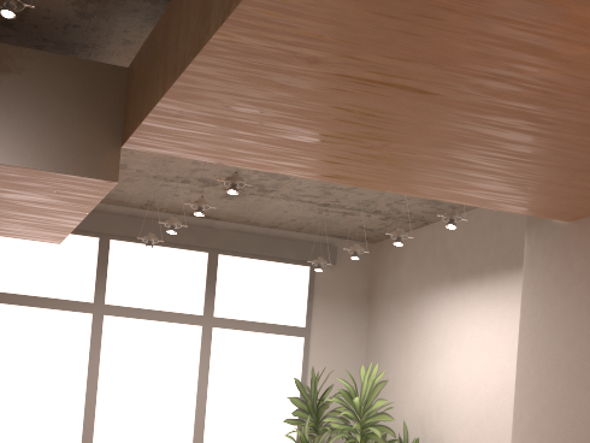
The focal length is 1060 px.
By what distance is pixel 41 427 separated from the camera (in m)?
9.22

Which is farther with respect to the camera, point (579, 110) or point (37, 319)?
point (37, 319)

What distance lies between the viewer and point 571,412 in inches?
229

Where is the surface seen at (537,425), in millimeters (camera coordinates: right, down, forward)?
(1418, 1182, 6102)

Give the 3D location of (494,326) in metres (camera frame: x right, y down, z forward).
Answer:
(1.53, 0.81, 8.15)

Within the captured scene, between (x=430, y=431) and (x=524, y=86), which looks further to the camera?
(x=430, y=431)

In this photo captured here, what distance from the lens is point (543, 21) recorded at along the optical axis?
135 inches

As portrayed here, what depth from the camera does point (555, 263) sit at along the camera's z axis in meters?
6.22

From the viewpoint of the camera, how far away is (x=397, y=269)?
9.99 m

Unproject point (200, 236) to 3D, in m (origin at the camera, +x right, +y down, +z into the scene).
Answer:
(-0.88, 0.15, 9.96)

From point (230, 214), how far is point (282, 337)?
129 cm

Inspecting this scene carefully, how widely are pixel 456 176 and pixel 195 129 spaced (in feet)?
4.40

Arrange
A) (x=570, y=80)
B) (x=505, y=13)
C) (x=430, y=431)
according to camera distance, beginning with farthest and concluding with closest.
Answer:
(x=430, y=431) > (x=570, y=80) > (x=505, y=13)

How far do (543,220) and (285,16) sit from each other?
330 cm

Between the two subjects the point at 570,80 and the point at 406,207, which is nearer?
the point at 570,80

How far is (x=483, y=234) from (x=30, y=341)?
13.2 feet

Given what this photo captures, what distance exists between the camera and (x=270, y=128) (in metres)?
4.81

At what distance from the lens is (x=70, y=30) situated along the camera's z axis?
5.59 metres

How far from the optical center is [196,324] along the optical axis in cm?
985

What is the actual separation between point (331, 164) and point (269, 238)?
4896mm

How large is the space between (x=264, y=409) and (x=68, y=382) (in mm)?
1858

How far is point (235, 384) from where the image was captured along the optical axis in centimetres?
988

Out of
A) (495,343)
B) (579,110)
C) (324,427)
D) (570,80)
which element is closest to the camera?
(570,80)
